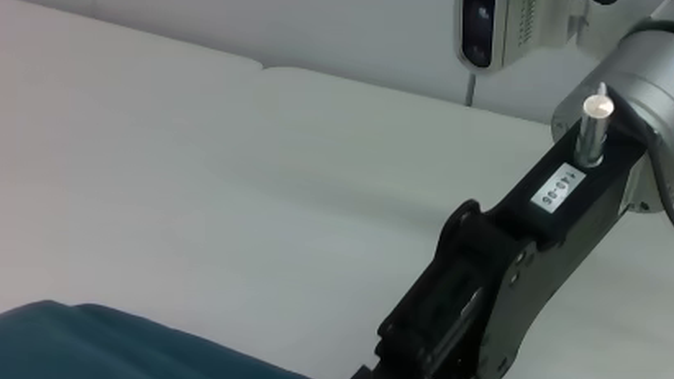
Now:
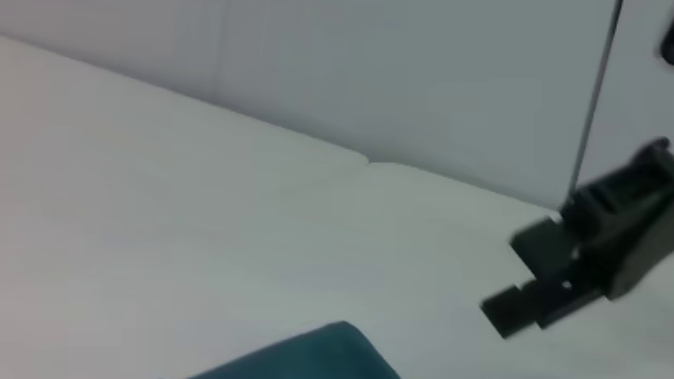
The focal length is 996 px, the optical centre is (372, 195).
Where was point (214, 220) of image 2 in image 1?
[94, 139]
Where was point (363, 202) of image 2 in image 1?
[256, 109]
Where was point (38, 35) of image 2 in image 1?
out of view
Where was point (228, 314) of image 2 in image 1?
[110, 235]
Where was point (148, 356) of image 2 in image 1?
[20, 287]
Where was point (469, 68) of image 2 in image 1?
out of view
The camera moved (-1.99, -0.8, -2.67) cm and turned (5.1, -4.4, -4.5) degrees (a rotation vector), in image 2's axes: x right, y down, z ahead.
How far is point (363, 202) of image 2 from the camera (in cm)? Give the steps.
Same point in image 1: (256, 109)
Lens distortion: small
Corrected for the turn = (256, 109) rotated by (-5.1, 4.4, 4.5) degrees = (337, 192)
Parallax in x = 337 − 363 = -26 px
Pixels from centre = 337 − 372 = -35 px
Depth = (focal length × move right − pixels from centre × move ahead) ÷ parallax = (996 × (-1.99) − (-35) × (-2.67)) ÷ (-26) = (-1982.04 − 93.45) ÷ (-26) = -2075.49 ÷ (-26) = 79.8 cm
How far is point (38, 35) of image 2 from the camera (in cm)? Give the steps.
Same point in image 1: out of view, so can't triangulate
Estimated depth ≈ 111.4 cm
